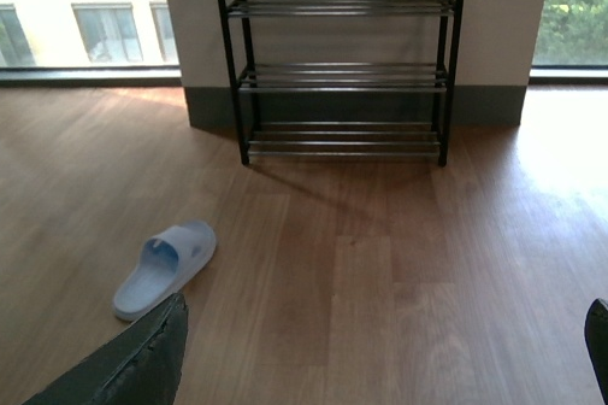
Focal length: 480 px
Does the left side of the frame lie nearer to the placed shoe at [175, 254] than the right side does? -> yes
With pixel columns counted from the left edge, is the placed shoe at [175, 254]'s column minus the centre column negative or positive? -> negative
